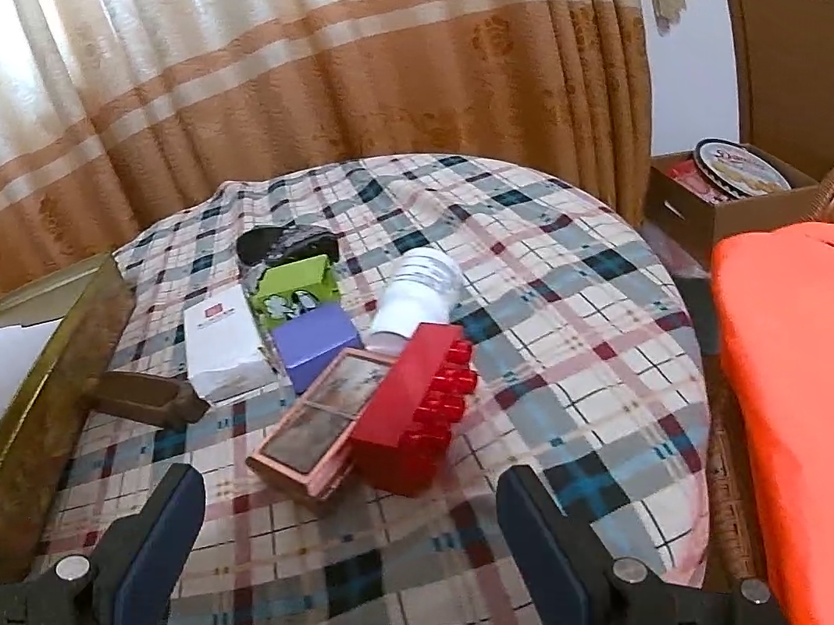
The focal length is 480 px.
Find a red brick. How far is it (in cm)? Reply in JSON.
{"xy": [414, 407], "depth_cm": 16.2}
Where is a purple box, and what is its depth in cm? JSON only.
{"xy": [316, 341], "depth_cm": 23.0}
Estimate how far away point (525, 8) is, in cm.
57.5
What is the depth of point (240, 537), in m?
0.174
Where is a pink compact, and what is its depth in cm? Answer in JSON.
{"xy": [324, 427], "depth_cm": 18.6}
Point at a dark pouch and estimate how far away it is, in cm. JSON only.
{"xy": [285, 243], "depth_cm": 31.1}
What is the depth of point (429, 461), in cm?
16.4
